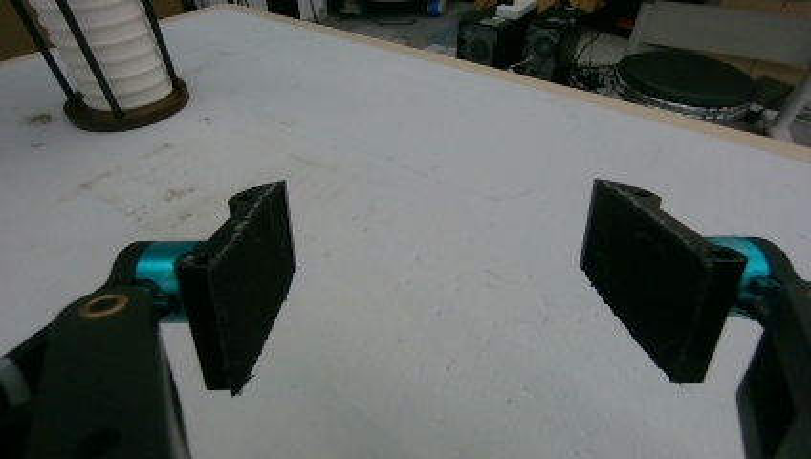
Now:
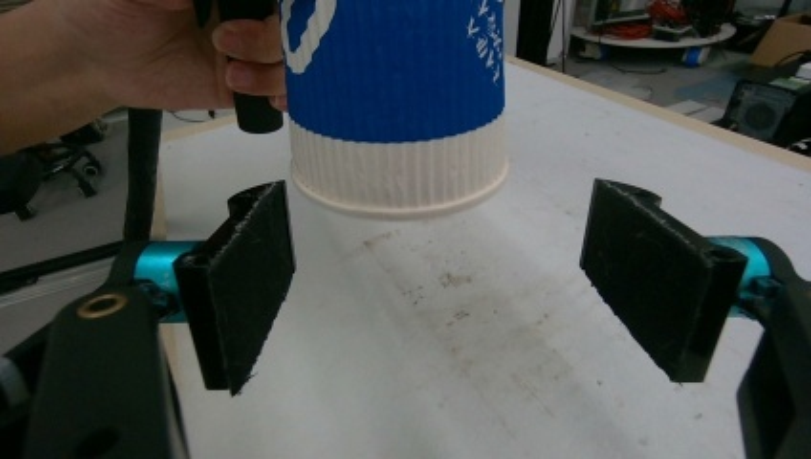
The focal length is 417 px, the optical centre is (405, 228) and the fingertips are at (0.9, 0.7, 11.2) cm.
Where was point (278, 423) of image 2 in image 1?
out of view
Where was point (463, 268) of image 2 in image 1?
[187, 183]
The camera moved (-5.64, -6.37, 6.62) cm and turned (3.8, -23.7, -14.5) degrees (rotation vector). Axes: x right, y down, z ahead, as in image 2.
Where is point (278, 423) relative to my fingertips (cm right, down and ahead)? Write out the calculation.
Same point in image 1: out of view, so can't triangulate
Depth ≈ 21.2 cm
Right of the camera = (x − centre x) × depth / focal length = (278 − 405) × 21.2 / 417 = -6.5 cm
Down from the camera = (y − centre y) × depth / focal length = (423 − 228) × 21.2 / 417 = 9.9 cm
Offset = (right, down, depth) − fingertips = (-6.5, 9.9, 21.2) − (0.9, 0.7, 11.2) = (-7.4, 9.2, 10.0) cm
Is that point where the fingertips would close? no
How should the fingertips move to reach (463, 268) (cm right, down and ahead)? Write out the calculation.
Same point in image 1: (187, 183)
Lens distortion: small
Corrected for the turn = (187, 183) rotated by (-3.8, 23.7, 14.5) degrees = (388, 188)
Parallax in y = 188 − 268 = -80 px
Pixels from centre = 188 − 228 = -40 px
Depth = (focal length × move down − pixels from centre × move ahead) / parallax = (417 × (-6.37) − (-40) × 6.62) / (-80) = (-2656.29 − (-264.8)) / (-80) = -2391.49 / (-80) = 29.9 cm
Right of the camera = (x − centre x) × depth / focal length = (463 − 405) × 29.9 / 417 = 4.2 cm
Down from the camera = (y − centre y) × depth / focal length = (268 − 228) × 29.9 / 417 = 2.9 cm
Offset = (right, down, depth) − fingertips = (4.2, 2.9, 29.9) − (0.9, 0.7, 11.2) = (3.3, 2.2, 18.7) cm
Is that point where the fingertips would close? no
